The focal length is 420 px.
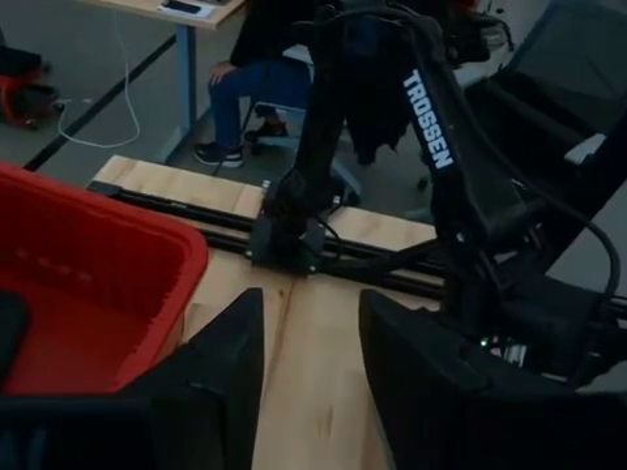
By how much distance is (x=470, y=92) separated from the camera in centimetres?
197.4

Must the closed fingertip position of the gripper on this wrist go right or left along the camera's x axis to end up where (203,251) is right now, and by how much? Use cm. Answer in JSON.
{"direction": "left", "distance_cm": 11.9}

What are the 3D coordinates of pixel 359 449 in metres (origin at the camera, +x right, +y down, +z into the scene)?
(0.057, 0.266, 0.526)

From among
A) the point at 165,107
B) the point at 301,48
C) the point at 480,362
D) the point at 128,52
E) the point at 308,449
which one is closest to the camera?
the point at 480,362

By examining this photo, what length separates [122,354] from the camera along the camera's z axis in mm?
528

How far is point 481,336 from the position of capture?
415 millimetres

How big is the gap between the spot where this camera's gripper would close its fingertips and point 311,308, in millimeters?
562

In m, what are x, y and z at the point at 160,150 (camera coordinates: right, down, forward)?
(-0.798, -0.437, 2.134)

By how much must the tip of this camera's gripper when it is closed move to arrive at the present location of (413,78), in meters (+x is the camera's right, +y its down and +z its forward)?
(0.089, -0.160, 0.280)

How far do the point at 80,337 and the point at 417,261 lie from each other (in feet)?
1.64

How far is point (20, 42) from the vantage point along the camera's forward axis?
271.0 centimetres

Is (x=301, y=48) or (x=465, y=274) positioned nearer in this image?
(x=465, y=274)

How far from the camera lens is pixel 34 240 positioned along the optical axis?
0.51 metres

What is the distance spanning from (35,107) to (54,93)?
0.18m

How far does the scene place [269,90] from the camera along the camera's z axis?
1803 mm

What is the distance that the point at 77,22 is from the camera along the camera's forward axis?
10.052 ft

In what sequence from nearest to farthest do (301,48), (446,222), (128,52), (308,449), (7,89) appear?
(446,222), (308,449), (301,48), (7,89), (128,52)

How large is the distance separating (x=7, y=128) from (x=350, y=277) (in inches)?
88.26

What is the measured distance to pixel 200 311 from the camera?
0.62m

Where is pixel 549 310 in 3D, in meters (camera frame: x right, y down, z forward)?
(0.193, 0.062, 0.365)

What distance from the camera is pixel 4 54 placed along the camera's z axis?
2.08m

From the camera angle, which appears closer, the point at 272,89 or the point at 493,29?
the point at 272,89

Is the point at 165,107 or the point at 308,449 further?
the point at 165,107

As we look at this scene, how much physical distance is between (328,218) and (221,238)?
211 mm

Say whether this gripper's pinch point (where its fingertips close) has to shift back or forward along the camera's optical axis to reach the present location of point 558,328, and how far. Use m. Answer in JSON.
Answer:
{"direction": "forward", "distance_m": 0.246}

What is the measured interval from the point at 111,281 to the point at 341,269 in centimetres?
35.9

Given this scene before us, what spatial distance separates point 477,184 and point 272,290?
38.4 centimetres
